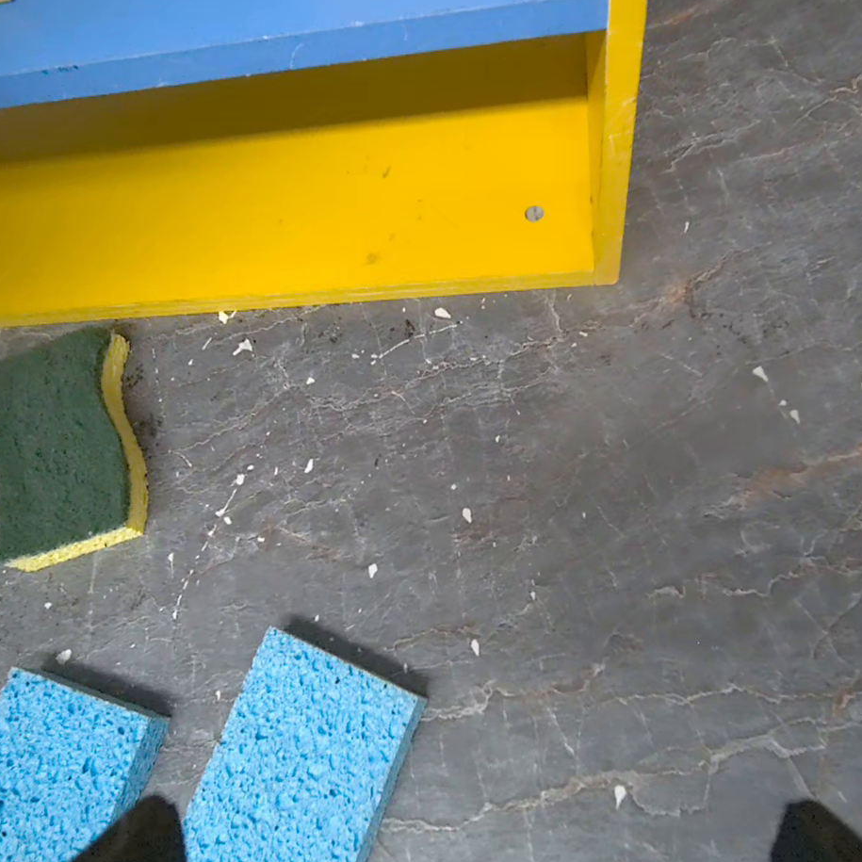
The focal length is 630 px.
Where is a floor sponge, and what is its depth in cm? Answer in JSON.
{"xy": [53, 407], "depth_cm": 32.5}
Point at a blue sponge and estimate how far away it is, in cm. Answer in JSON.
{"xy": [285, 811], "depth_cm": 25.6}
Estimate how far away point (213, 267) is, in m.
0.352
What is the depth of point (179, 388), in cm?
34.5
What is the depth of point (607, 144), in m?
0.246
